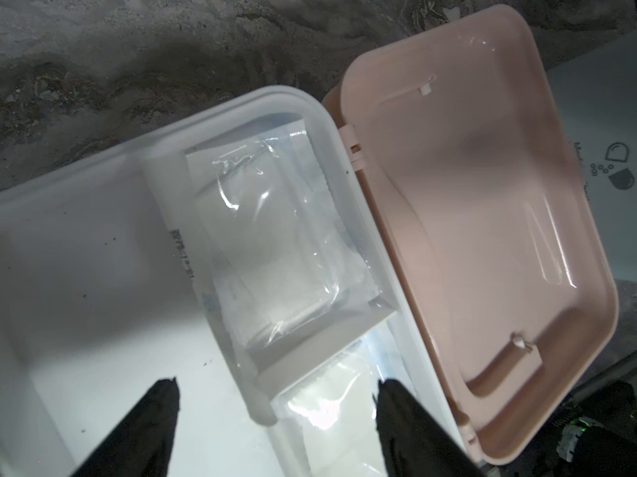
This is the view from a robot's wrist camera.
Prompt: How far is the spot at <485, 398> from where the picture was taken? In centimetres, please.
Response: I'd estimate 21.2 cm.

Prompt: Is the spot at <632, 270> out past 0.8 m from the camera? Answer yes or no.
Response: no

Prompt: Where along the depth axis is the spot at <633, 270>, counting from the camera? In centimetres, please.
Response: Around 33.9 cm.

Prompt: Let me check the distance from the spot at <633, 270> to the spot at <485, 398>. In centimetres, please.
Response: About 23.7 cm.

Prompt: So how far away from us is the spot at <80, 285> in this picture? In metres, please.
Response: Close to 0.123 m.

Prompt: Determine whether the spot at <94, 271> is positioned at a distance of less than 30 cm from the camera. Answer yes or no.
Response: yes

